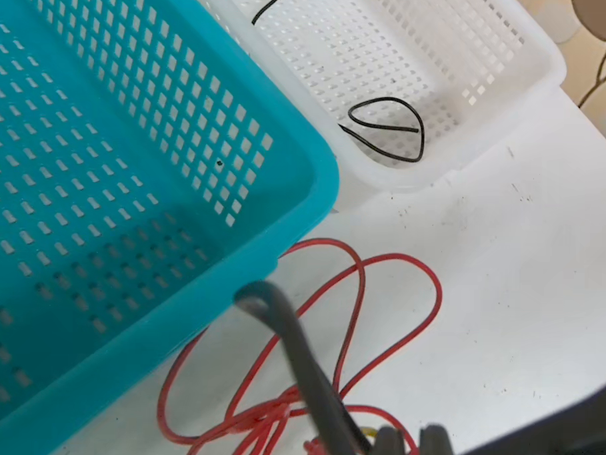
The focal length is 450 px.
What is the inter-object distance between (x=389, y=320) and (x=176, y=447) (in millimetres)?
143

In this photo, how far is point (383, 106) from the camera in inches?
15.74

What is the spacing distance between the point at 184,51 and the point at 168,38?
1.3cm

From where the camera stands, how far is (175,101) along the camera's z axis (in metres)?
0.289

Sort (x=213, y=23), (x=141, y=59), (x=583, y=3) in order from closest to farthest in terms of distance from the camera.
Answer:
(x=213, y=23) → (x=141, y=59) → (x=583, y=3)

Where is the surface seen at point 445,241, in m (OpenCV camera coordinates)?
(0.120, 0.011, 0.357)

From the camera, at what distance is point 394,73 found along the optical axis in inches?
16.73

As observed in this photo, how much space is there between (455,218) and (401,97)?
4.86 inches

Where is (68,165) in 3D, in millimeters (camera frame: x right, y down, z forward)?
(-136, -37, 315)

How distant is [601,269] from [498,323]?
0.148 meters

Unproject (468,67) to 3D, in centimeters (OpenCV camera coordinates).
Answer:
(16.2, -14.7, 40.6)

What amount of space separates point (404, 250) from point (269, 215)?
0.421 feet

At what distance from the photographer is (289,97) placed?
0.809ft

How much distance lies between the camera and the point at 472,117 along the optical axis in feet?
1.353

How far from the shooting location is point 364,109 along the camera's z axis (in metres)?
0.394

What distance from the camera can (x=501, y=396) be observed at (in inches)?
12.13

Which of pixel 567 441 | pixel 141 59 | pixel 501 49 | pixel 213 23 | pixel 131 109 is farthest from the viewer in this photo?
pixel 501 49

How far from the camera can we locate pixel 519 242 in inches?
14.82

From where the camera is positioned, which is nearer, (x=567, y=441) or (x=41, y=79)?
(x=567, y=441)

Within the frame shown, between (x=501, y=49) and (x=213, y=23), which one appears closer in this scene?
(x=213, y=23)

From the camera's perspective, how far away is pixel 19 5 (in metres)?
0.353

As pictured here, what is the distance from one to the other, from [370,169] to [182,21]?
0.125 meters

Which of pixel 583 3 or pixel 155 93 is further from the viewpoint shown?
pixel 583 3
